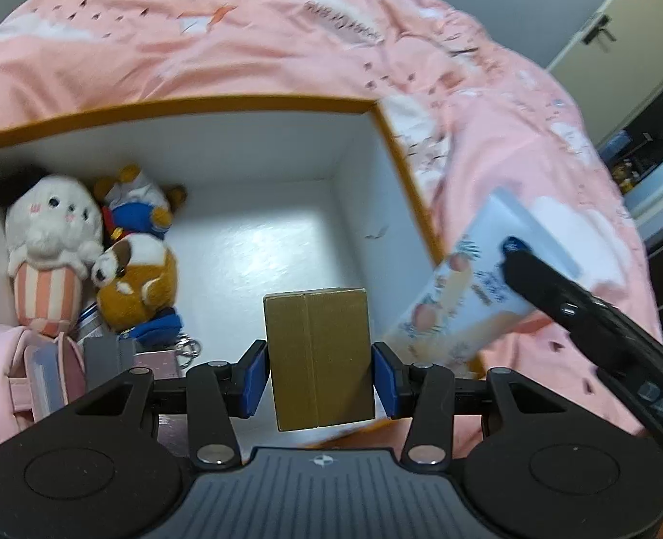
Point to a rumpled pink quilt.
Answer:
(234,38)

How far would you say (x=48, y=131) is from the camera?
155mm

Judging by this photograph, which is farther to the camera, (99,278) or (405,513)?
(99,278)

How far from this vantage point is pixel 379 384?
12.0 centimetres

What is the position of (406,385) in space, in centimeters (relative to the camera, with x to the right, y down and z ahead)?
(2.2, 3.4, 10.1)

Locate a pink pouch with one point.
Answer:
(17,381)

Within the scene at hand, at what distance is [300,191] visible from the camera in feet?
0.96

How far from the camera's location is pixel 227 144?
0.762ft

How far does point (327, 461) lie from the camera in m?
0.06

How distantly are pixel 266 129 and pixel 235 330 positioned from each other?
5.45 inches

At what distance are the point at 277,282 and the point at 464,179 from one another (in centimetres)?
22.2

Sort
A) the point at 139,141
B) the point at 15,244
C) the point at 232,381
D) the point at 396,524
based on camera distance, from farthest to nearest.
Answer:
the point at 139,141 → the point at 15,244 → the point at 232,381 → the point at 396,524

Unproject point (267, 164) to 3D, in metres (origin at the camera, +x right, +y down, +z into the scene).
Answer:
(-0.049, -0.080, 0.265)

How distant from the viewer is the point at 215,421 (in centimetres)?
7.2

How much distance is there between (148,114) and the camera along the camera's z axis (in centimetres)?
18.3

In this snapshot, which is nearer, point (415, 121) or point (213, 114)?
point (213, 114)

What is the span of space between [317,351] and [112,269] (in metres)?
0.13

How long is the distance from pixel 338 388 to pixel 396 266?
14.1 centimetres

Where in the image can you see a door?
(619, 43)

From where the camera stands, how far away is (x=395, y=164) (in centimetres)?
23.7

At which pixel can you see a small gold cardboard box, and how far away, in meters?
[319, 357], 0.128 meters
